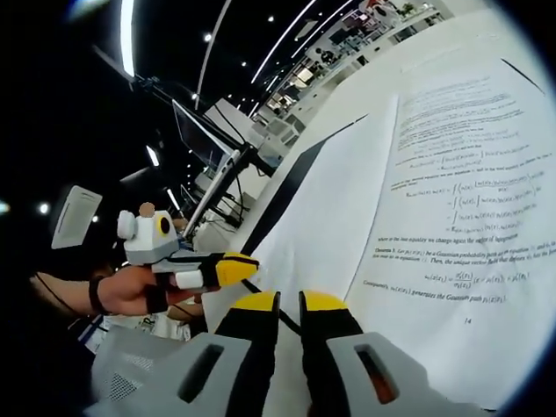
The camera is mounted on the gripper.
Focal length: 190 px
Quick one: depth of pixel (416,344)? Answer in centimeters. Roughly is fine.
5 centimeters
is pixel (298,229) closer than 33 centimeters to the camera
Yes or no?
yes
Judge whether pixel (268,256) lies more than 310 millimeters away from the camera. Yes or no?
no
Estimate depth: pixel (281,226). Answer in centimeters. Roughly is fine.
26 centimeters
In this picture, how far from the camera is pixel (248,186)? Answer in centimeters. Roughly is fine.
202 centimeters
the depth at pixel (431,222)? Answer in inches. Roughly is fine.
3 inches
